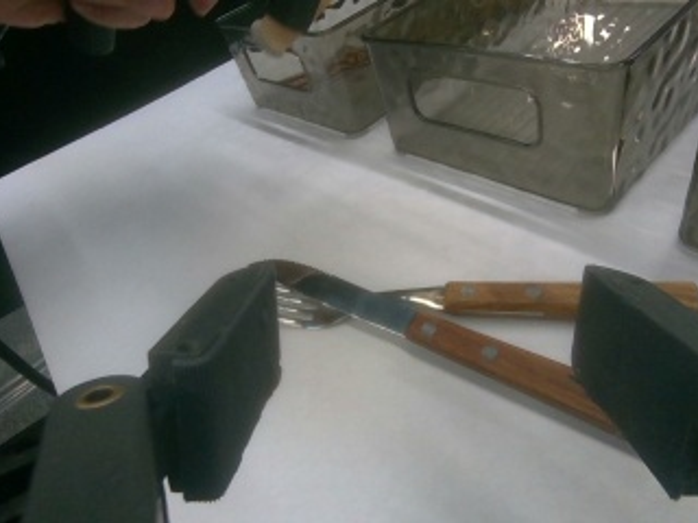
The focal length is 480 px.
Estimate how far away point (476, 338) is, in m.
0.184
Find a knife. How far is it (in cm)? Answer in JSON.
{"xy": [539, 375], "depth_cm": 16.9}
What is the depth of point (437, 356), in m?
0.198
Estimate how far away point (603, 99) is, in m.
0.191
